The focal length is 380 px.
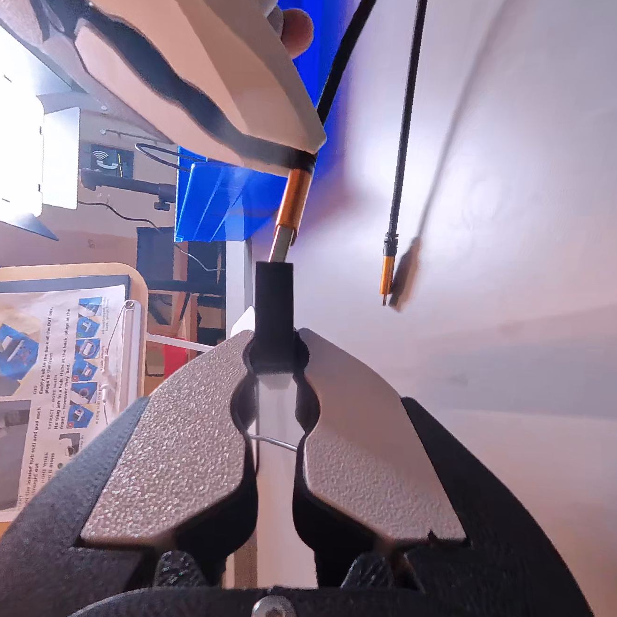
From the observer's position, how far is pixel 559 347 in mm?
133

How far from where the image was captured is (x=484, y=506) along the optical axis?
0.07m

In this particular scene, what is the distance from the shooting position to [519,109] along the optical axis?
0.17m

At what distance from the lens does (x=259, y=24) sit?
104 millimetres

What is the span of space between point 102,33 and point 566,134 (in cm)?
15.2

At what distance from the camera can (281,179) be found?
354 mm

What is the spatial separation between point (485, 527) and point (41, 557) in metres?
0.07

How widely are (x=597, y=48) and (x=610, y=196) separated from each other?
0.05 m

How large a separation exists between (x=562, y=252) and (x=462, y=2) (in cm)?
13.7

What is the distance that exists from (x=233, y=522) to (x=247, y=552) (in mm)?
488

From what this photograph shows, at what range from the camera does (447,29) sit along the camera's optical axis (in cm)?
21.1

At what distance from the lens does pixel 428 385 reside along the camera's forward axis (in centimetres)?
18.7

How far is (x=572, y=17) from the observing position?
0.496 feet

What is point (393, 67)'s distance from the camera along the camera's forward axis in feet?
0.83

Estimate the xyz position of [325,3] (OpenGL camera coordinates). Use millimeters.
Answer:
(9, 250, -367)

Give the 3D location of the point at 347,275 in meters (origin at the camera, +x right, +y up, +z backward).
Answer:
(0.025, 0.019, -0.278)

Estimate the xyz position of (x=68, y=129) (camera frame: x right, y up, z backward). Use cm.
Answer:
(-43.3, 30.5, -69.0)

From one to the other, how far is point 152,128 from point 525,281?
0.15 meters
